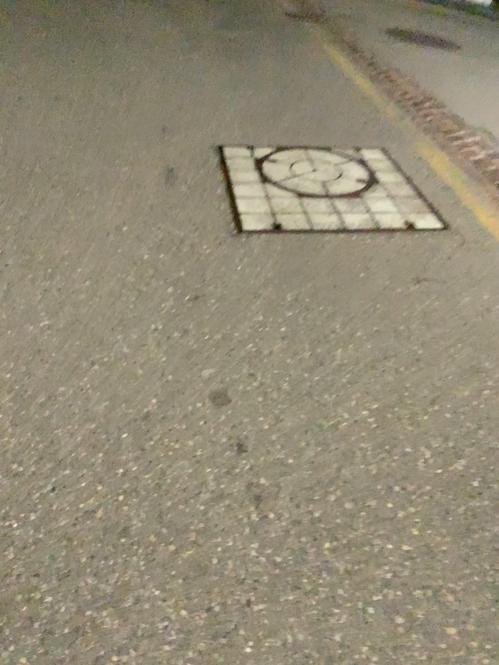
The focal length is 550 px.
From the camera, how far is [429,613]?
4.46ft

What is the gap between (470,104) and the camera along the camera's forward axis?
4.64 m

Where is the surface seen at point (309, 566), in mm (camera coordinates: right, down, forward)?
(157, 622, 1426)

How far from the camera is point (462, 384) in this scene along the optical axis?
201cm

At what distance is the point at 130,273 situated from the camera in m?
2.40

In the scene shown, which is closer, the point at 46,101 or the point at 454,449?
the point at 454,449

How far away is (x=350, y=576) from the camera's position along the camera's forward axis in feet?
4.63

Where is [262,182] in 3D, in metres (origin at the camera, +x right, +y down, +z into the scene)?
(0.08, -0.83, 3.19)

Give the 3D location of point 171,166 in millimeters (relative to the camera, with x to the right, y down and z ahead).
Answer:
(-461, -954, 3314)

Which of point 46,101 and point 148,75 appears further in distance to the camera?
point 148,75

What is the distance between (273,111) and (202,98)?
60 centimetres

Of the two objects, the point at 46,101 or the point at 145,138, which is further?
the point at 46,101

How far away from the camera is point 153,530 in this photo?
1.47 m

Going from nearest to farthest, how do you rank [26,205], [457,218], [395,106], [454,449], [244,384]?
[454,449] → [244,384] → [26,205] → [457,218] → [395,106]

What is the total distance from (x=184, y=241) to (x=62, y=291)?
64cm

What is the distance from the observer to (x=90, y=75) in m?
4.82

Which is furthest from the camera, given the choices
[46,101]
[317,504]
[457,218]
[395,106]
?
[395,106]

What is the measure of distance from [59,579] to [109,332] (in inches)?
37.1

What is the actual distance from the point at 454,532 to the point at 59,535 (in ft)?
3.51

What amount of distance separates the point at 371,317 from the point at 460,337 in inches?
14.1

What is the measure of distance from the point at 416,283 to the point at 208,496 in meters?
1.46

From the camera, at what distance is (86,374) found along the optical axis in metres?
1.90

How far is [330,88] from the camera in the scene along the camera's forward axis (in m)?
4.93
